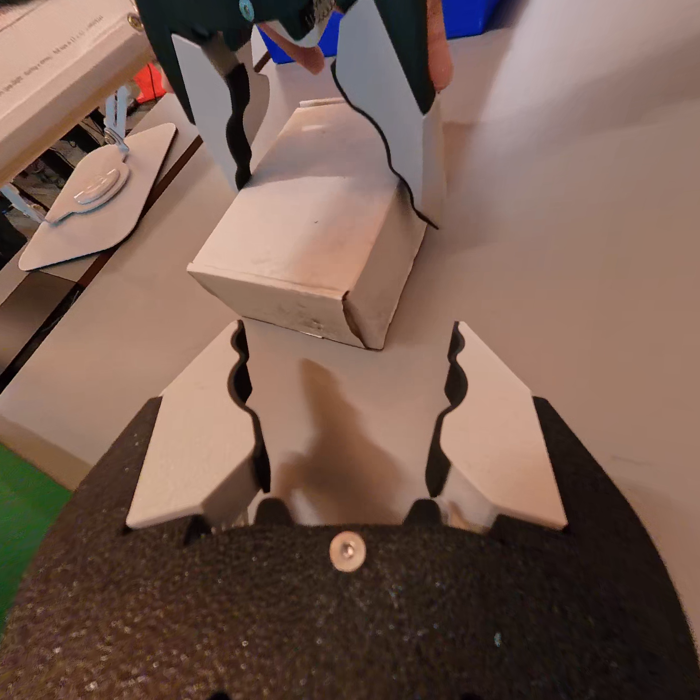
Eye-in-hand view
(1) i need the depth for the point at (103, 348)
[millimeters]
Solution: 243 millimeters.
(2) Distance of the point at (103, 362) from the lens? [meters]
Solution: 0.235 meters.
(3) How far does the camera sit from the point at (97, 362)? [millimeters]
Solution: 237 millimeters.
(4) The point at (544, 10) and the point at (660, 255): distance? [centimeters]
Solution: 29.7 centimeters.
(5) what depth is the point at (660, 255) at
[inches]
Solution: 6.0 inches.
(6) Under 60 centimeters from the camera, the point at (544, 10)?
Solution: Yes.
